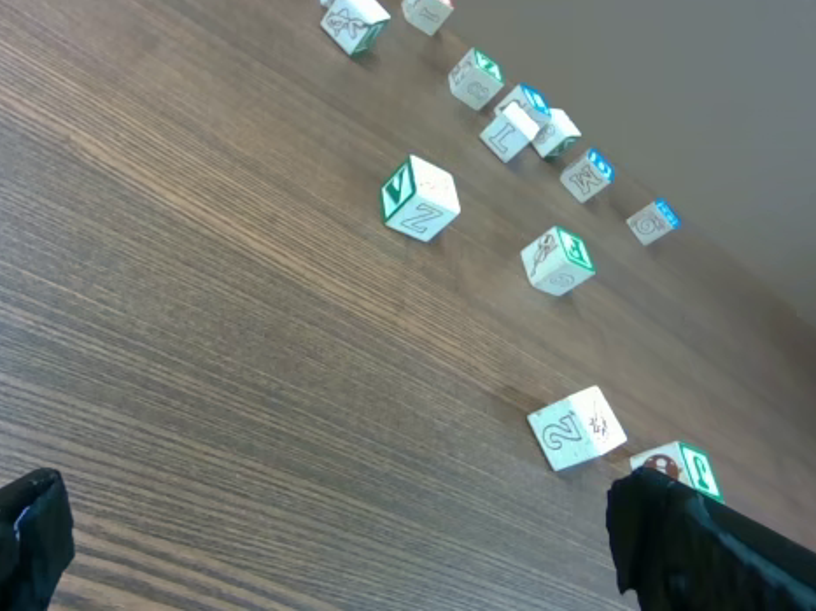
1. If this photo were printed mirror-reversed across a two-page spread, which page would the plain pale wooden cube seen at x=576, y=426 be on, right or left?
Left
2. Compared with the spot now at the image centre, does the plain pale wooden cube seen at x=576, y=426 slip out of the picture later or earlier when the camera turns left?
Earlier
